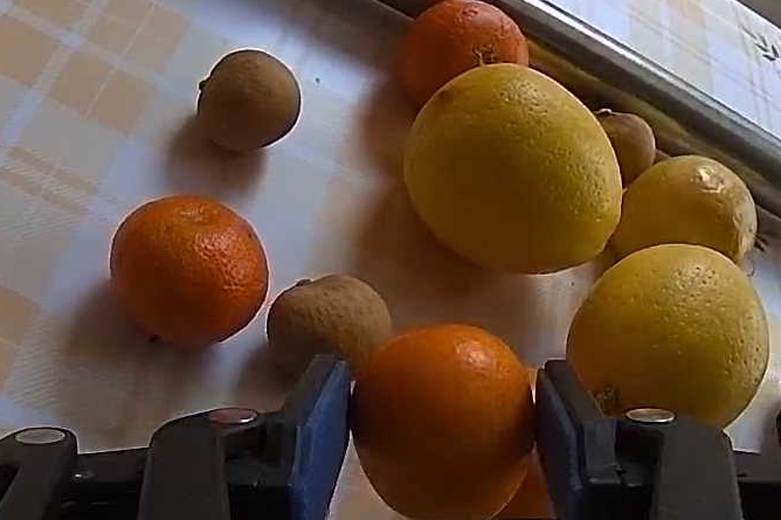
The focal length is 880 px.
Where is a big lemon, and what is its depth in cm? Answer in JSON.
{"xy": [509, 168], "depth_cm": 22.2}
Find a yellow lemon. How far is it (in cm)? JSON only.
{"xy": [671, 327], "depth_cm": 21.2}
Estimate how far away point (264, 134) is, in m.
0.23
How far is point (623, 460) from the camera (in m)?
0.11
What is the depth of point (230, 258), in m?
0.18
